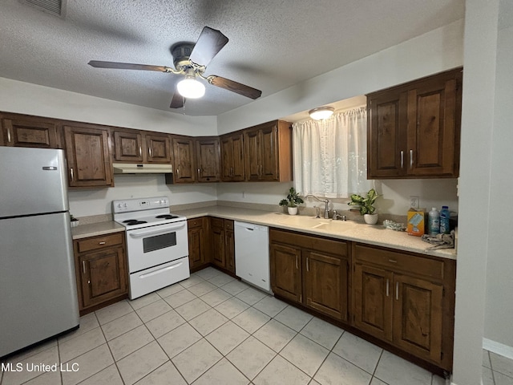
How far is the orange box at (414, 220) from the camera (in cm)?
179.2
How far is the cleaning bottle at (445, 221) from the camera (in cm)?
166.9
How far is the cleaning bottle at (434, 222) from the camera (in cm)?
170.9
